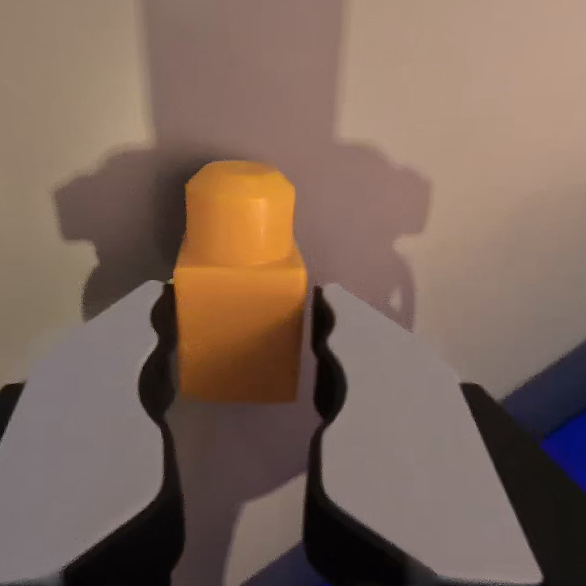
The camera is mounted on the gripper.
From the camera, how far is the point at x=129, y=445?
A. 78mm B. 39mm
A. 78mm
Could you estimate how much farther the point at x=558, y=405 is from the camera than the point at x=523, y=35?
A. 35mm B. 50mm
B. 50mm
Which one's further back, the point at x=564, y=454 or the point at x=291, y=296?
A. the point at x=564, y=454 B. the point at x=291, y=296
A. the point at x=564, y=454
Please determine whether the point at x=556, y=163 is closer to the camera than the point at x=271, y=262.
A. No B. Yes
A. No
